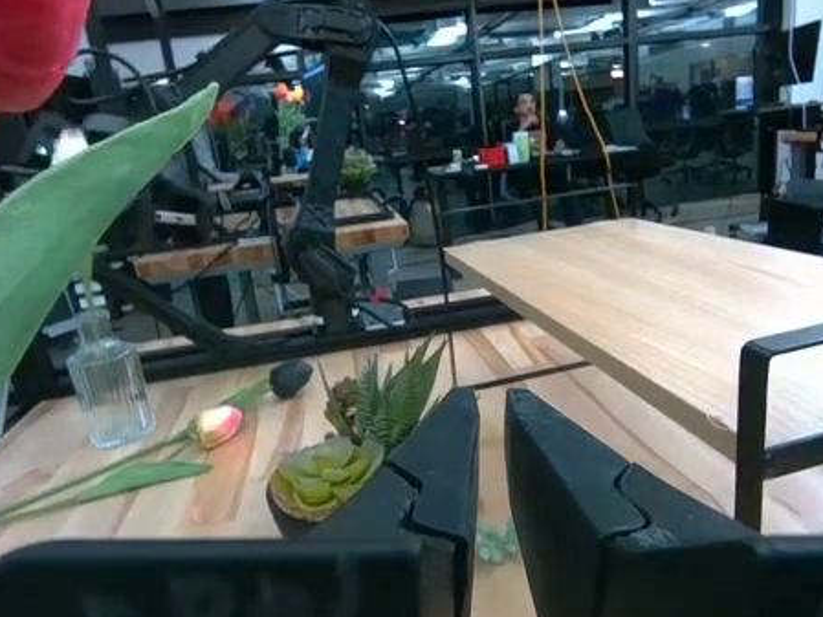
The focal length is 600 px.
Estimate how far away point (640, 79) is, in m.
3.871
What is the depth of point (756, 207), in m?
3.774
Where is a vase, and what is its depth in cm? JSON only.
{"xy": [105, 368], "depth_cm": 55.9}
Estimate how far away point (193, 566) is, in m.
0.035
